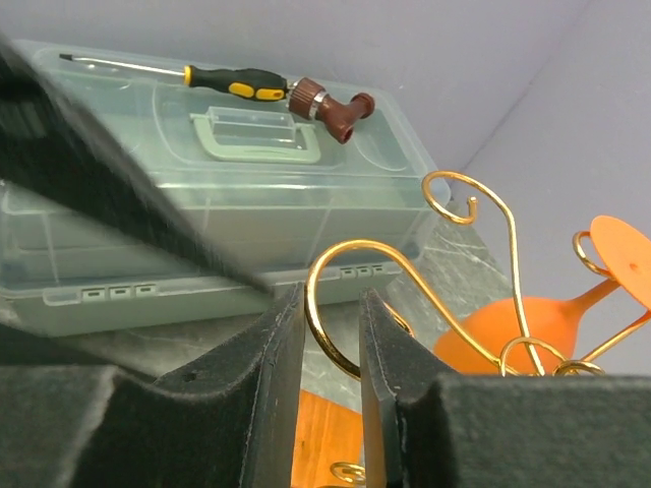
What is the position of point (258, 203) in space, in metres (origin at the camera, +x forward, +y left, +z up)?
(0.382, 0.057, 0.034)

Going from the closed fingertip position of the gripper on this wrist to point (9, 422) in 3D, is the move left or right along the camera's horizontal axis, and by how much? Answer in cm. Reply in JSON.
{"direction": "left", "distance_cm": 2.5}

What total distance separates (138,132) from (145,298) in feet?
0.466

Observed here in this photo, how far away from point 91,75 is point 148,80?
4.5cm

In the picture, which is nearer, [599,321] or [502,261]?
[599,321]

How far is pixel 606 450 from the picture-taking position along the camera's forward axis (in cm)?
2.9

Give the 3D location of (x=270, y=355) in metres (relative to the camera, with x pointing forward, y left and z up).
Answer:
(0.088, 0.011, -0.022)

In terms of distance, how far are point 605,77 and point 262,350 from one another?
0.678 m

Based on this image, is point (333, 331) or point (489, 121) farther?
point (489, 121)

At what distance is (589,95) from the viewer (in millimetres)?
600

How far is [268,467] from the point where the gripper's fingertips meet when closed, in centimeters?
7.6

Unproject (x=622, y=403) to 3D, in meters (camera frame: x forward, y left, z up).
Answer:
(0.031, -0.022, -0.012)

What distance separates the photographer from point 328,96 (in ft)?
1.448

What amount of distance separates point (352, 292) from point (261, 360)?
0.455 m

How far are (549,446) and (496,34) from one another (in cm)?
66.2

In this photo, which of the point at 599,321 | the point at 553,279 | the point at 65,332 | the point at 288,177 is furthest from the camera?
the point at 553,279

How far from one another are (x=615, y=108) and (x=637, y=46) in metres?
0.078

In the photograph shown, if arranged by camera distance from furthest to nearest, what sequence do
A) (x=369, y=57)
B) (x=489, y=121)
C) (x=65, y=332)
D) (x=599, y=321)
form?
(x=489, y=121)
(x=599, y=321)
(x=369, y=57)
(x=65, y=332)

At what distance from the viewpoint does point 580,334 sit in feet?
2.082

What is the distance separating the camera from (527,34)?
23.52 inches

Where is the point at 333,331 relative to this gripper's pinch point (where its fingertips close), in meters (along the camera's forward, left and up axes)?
(0.409, -0.008, -0.093)

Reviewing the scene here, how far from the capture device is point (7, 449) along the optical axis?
0.102 feet

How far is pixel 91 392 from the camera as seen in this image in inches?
1.32

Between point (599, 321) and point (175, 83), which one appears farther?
point (599, 321)

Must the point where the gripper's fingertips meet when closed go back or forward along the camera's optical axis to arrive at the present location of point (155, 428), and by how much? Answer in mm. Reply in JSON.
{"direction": "back", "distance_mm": 108}

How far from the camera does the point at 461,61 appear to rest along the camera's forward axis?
23.55 inches

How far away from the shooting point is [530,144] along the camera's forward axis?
27.12 inches
